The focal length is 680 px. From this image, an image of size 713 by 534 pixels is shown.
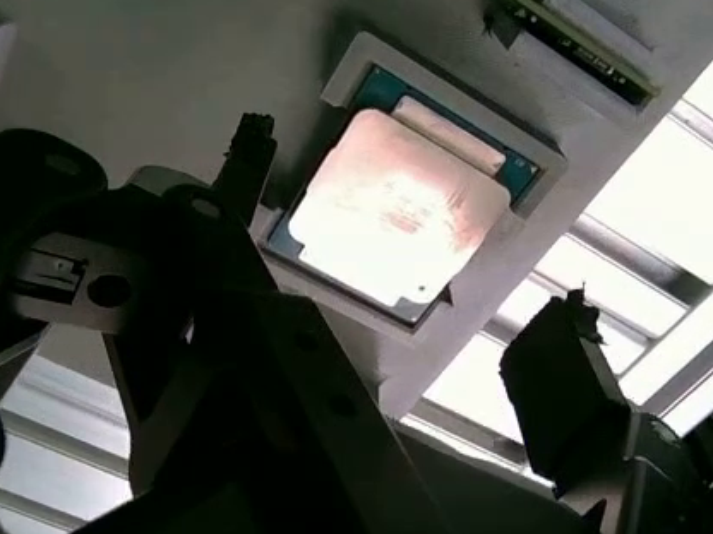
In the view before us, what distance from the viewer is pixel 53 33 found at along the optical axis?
159 millimetres

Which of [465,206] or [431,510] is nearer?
[431,510]

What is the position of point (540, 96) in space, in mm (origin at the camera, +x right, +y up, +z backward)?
(44, 41, -164)

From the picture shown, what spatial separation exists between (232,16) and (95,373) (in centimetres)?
12.0

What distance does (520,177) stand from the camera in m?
0.163

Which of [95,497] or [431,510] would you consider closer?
[431,510]

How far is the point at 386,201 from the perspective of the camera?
0.535ft

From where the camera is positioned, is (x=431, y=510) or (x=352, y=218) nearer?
(x=431, y=510)

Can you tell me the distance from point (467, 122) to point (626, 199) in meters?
0.058

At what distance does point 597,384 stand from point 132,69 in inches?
4.93

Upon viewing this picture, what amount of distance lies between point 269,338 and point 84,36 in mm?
110

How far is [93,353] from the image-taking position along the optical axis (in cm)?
20.8

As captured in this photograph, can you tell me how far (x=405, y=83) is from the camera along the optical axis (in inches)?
5.99

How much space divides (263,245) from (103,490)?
5.34 inches

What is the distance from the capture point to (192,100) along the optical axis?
16.6 centimetres

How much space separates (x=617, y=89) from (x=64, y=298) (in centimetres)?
11.4

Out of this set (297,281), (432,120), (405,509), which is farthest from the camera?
(297,281)

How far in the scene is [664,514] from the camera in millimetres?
90

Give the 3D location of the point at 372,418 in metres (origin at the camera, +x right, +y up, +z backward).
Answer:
(0.002, -0.018, -0.080)

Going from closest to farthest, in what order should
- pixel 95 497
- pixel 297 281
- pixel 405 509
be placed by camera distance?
pixel 405 509 → pixel 297 281 → pixel 95 497

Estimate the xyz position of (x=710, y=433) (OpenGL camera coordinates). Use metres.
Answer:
(0.653, -0.309, -1.238)

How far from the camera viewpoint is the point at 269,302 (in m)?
0.093

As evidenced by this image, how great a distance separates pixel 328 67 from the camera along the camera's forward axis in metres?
0.162
